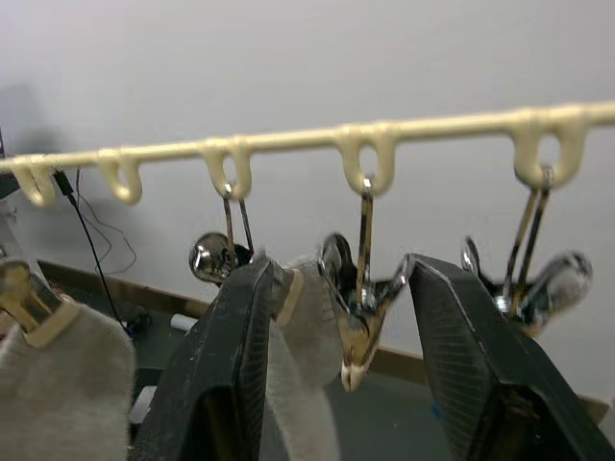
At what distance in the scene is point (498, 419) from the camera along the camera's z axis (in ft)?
0.204

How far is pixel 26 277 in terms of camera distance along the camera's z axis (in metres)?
0.165

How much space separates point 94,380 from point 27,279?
0.190 ft

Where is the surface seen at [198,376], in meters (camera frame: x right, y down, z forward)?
(-0.018, 0.024, 0.060)

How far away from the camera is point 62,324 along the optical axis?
170 mm

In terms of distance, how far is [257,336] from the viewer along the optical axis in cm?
7.2

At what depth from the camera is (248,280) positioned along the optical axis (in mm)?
83

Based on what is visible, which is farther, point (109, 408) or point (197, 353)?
point (109, 408)

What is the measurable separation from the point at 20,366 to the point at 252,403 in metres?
0.157

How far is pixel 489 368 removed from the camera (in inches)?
2.42

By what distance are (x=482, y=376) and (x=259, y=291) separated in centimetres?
4.5

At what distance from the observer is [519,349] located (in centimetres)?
6.4

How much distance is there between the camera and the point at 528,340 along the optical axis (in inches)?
2.62

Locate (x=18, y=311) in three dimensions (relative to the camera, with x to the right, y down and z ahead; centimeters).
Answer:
(-12.5, 3.7, 16.1)

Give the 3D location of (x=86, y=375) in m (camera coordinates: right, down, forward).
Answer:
(-0.106, 0.071, 0.178)

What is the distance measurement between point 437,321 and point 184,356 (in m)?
0.053

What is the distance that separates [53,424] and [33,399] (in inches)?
0.56

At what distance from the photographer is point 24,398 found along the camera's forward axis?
165 millimetres

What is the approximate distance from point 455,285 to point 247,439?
0.165 feet
